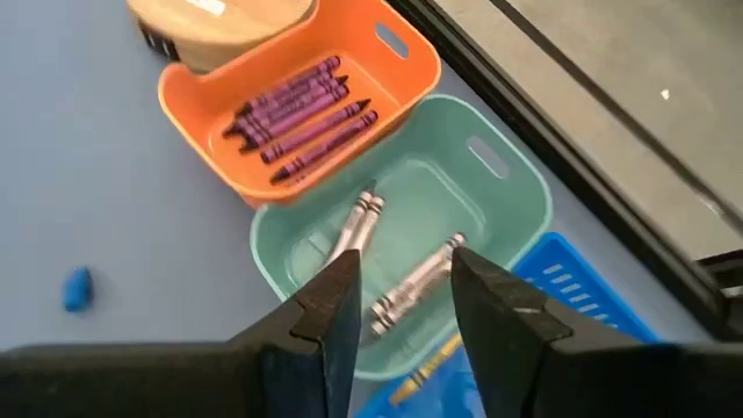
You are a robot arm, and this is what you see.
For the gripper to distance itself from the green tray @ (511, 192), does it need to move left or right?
Left
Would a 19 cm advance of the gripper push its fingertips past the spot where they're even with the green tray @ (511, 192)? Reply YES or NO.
YES
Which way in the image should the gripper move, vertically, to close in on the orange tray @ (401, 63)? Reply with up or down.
Up
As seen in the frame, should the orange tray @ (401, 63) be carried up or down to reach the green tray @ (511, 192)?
Down
